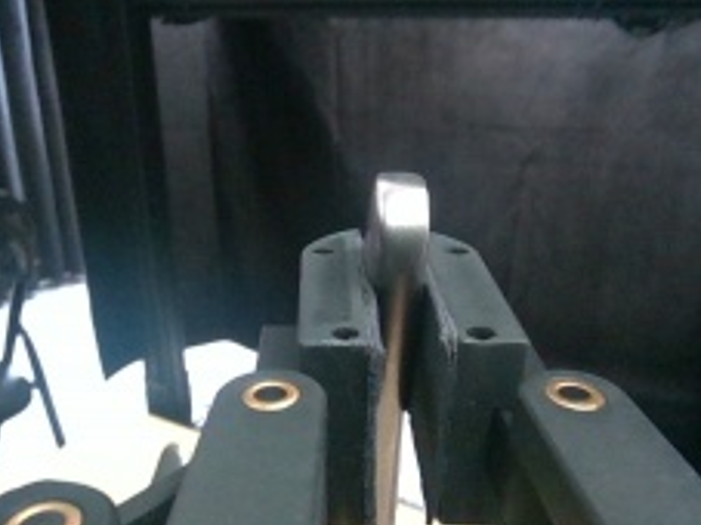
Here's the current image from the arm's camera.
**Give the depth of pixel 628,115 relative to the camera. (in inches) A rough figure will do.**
44 in

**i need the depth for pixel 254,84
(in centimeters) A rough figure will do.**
146 cm

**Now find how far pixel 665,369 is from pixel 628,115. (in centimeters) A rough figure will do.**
44 cm

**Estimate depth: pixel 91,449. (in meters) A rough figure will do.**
0.64 m

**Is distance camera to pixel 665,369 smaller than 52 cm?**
no

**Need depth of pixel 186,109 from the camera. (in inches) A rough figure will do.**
60 in

